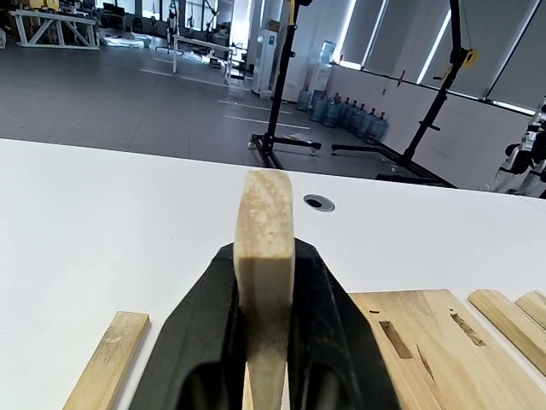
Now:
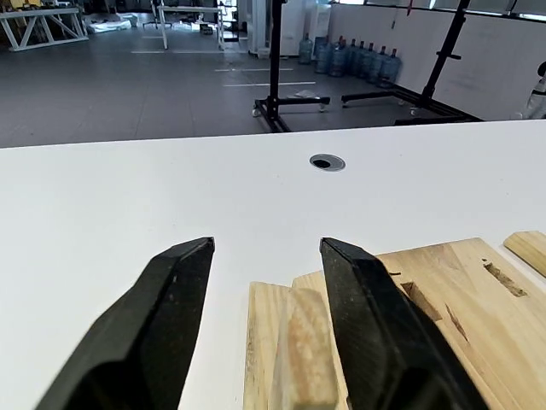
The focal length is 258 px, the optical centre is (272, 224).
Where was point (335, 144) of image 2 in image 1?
[327, 187]
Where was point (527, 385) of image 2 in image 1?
out of view
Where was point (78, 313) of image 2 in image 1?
[67, 312]
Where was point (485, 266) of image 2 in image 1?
[452, 316]
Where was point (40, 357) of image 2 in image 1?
[24, 352]
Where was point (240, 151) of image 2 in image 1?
[240, 180]
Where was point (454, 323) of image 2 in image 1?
[423, 362]
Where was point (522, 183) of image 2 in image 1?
[486, 247]
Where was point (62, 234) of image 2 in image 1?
[59, 233]
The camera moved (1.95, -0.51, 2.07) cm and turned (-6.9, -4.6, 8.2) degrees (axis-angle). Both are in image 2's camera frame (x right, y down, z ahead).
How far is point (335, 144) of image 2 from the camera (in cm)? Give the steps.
Match in image 1: (327, 187)
Lens distortion: small
With the camera's turn undone = (327, 187) rotated by (6.9, 4.6, -8.2) degrees = (342, 144)
Parallax in x = 342 - 335 = 7 px, too small to triangulate
Depth: about 47.9 cm
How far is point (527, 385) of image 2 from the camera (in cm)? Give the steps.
Match in image 1: out of view, so can't triangulate
Depth: about 16.0 cm
